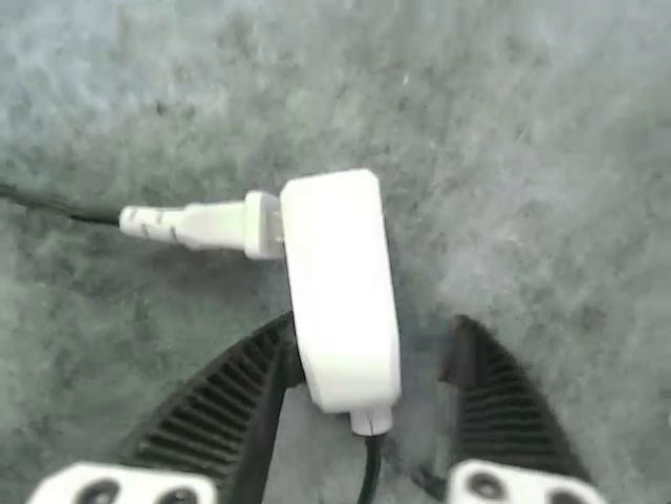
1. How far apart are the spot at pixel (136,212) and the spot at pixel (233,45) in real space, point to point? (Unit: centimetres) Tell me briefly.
About 5.0 cm apart.
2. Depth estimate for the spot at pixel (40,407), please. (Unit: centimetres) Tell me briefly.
Looks like 13.1 cm.
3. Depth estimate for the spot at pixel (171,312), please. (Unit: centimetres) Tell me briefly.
Close to 12.8 cm.
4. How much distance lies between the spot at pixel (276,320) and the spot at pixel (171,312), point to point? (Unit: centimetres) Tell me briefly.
Somewhere around 3.1 cm.
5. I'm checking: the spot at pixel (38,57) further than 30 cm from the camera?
no
